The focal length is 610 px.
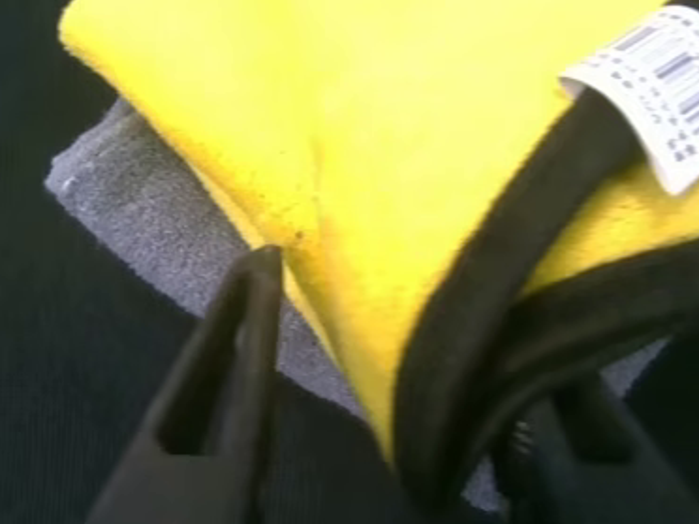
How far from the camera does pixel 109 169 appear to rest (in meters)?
0.15

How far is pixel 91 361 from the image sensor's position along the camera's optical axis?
0.641 feet

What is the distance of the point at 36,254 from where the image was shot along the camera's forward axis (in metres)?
0.20

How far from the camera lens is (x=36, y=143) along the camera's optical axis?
8.02 inches

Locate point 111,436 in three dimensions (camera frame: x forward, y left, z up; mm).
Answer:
(192, 78, -57)

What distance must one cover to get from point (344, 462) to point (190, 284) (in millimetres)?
81

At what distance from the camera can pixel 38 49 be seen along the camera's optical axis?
207 mm

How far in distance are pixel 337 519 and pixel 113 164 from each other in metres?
0.13

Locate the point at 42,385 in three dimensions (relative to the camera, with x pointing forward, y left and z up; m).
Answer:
(0.194, 0.102, -0.041)

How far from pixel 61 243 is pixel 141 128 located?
0.07 m

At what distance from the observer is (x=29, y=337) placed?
0.20 m

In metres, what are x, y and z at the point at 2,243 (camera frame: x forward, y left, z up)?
(0.200, 0.117, 0.006)

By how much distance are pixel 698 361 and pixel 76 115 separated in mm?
221

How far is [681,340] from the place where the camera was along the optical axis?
200 millimetres

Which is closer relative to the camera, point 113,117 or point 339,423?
point 113,117

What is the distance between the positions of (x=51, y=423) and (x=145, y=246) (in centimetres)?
8.3

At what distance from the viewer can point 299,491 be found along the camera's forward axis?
192 mm

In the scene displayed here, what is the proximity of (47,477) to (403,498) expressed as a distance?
4.57 inches

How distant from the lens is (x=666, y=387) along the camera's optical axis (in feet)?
0.65
